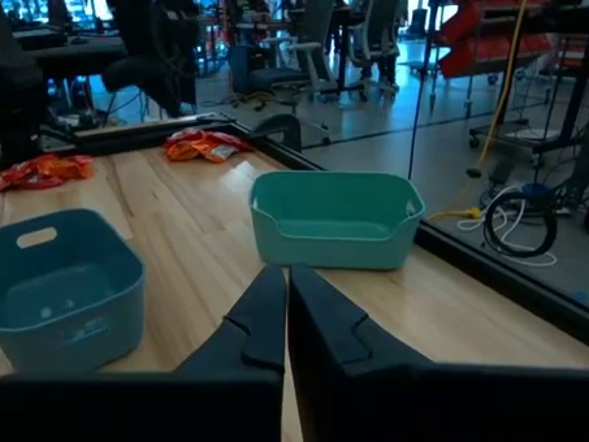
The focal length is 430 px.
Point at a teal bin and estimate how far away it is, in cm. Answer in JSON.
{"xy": [336, 219], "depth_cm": 45.8}
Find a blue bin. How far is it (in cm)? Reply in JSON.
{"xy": [64, 284], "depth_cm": 38.0}
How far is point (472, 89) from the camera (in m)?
4.321
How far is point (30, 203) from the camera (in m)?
0.549
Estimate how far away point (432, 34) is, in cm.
350.0
